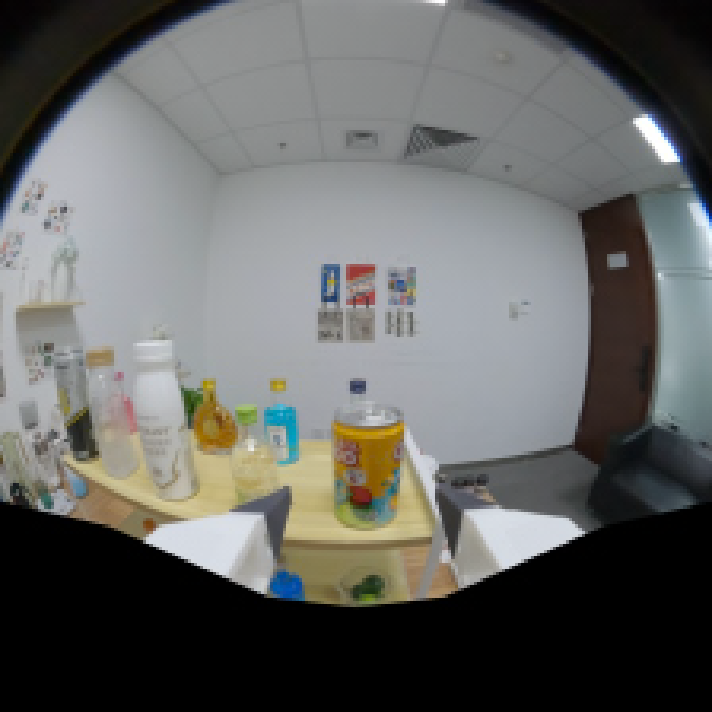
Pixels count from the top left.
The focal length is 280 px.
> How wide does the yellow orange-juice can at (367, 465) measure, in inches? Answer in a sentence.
The physical width of the yellow orange-juice can at (367, 465) comes out to 2.0in.
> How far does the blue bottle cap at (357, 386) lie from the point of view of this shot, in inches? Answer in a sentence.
Looking through the camera, the blue bottle cap at (357, 386) is about 11.8in away.
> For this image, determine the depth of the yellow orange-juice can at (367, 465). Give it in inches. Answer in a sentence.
The camera sees the yellow orange-juice can at (367, 465) at a depth of 7.2in.
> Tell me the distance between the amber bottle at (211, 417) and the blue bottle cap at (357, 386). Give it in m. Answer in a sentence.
The blue bottle cap at (357, 386) lies at a distance from the amber bottle at (211, 417) of about 0.183m.
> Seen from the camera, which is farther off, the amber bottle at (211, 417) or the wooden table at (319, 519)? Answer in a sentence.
Out of the amber bottle at (211, 417) and the wooden table at (319, 519), the one further from the camera is the amber bottle.
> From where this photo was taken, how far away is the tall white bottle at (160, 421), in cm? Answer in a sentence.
In this image, the depth of the tall white bottle at (160, 421) is roughly 18.6cm.
